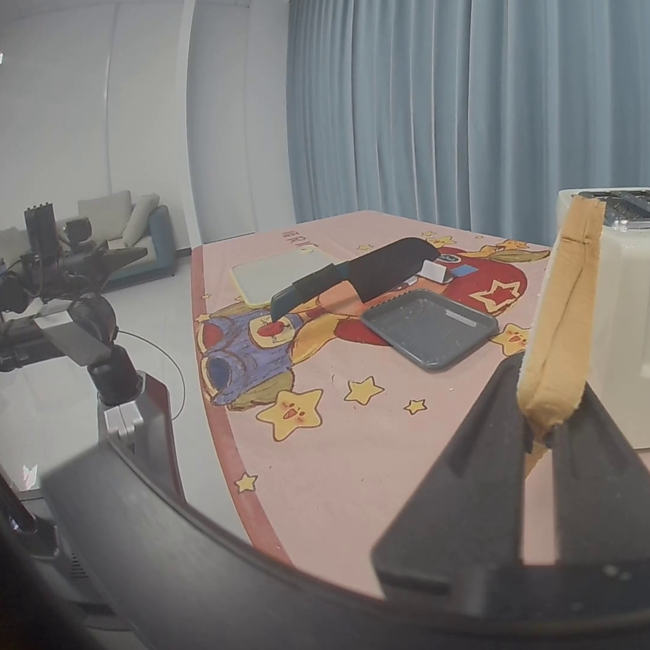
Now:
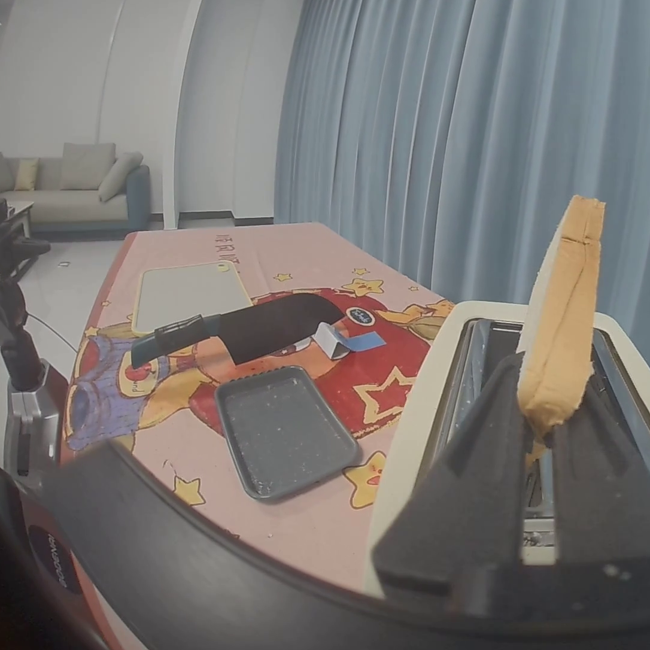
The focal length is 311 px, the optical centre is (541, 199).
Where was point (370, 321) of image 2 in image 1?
[457, 260]
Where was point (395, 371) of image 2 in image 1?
[495, 282]
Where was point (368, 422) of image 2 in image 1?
[492, 311]
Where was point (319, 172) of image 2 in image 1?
[339, 177]
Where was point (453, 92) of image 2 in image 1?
[466, 76]
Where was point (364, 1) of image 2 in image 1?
[355, 7]
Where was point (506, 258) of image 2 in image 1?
[538, 216]
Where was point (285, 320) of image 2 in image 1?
[397, 260]
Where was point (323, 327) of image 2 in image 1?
[428, 263]
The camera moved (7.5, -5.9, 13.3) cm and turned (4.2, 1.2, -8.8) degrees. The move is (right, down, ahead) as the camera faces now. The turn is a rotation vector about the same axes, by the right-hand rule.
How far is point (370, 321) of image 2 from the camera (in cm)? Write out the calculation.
Same point in image 1: (457, 260)
Lens distortion: too large to triangulate
Depth ≈ 42.1 cm
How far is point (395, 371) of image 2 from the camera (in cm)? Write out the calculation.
Same point in image 1: (495, 282)
Lens distortion: too large to triangulate
Depth ≈ 32.7 cm
